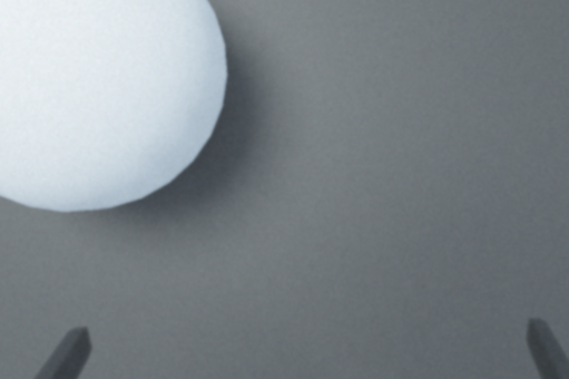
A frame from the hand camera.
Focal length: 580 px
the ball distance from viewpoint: 95 millimeters
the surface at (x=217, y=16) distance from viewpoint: 152 millimeters
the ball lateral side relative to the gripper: left
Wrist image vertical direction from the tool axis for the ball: up
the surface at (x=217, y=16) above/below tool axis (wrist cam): up 38 millimeters
